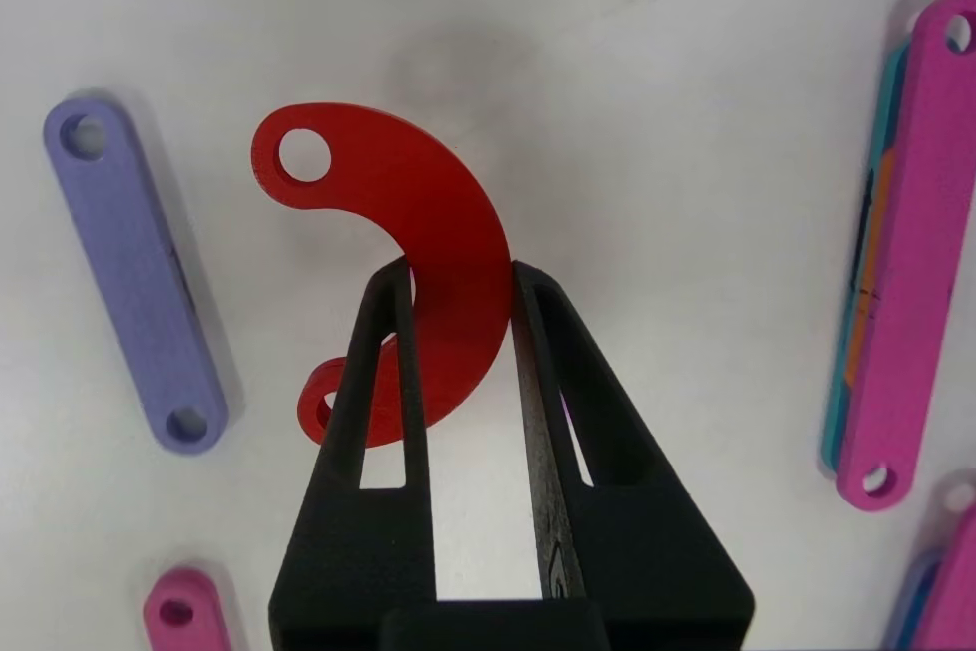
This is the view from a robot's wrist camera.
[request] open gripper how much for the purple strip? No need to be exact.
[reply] 2cm
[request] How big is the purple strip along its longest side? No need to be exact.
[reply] 9cm
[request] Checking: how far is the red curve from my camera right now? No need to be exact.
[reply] 12cm
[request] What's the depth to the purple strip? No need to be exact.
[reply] 15cm
